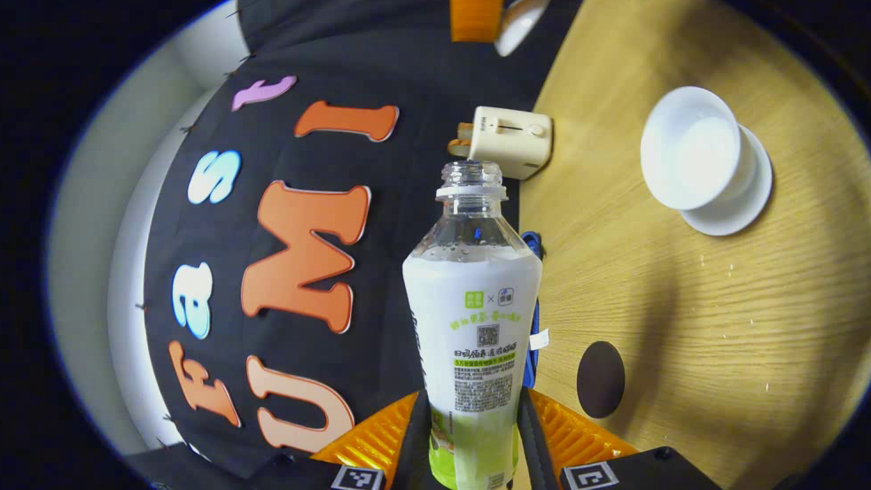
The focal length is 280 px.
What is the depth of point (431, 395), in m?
0.112
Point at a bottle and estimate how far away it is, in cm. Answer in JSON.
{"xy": [471, 268], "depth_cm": 8.7}
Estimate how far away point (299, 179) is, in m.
0.561
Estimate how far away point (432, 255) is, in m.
0.093
